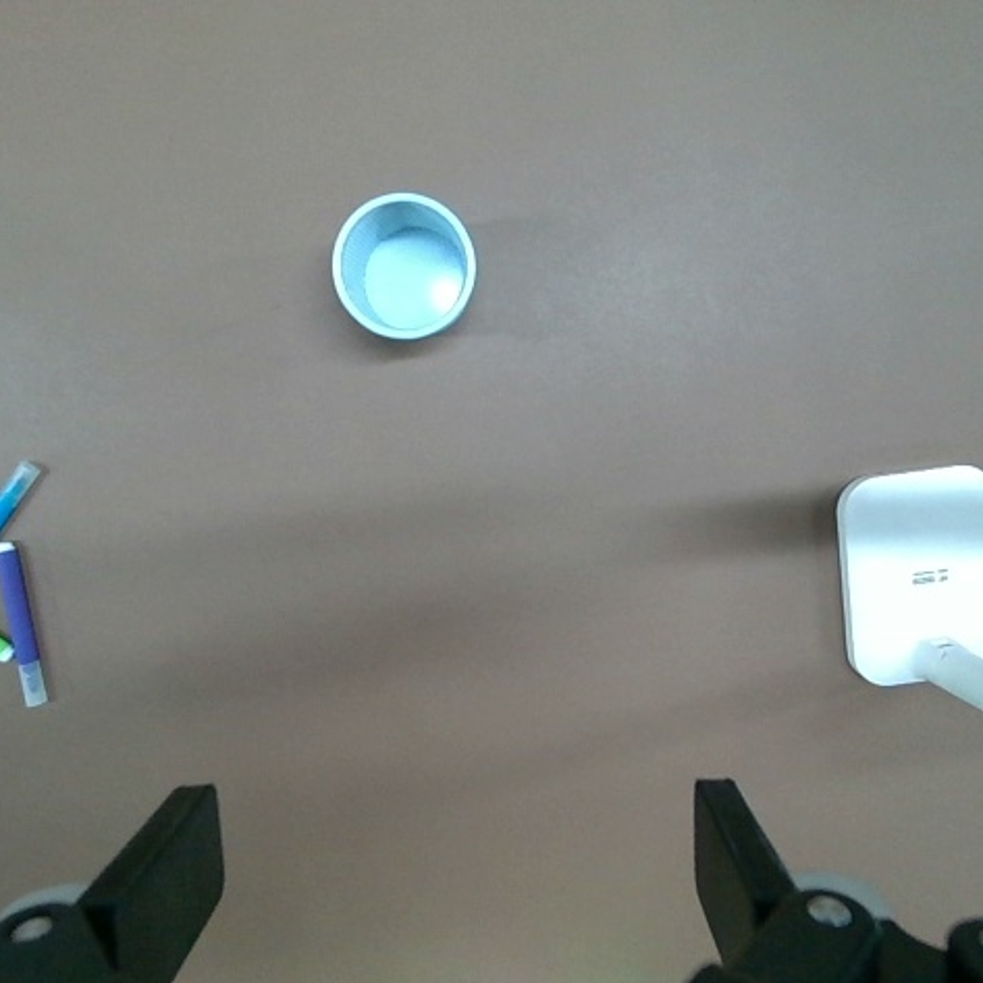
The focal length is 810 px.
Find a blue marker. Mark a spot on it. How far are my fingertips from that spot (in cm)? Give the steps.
Where the fingertips would meet: pixel (459, 794), depth ≈ 16.4 cm
Blue marker: pixel (5, 551), depth ≈ 61.7 cm
Ahead = object depth − fingertip depth = 61.7 − 16.4 = 45.3 cm
Right of the fingertips ≈ -38.1 cm
Down from the fingertips ≈ -2.1 cm
Distance = √(ahead² + right² + down²) = √(45.3² + (-38.1)² + (-2.1)²) = 59.2 cm
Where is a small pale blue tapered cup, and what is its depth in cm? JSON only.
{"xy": [404, 258], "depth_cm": 59.8}
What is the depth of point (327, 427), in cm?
61.9
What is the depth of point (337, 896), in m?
0.674
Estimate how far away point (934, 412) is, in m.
0.622
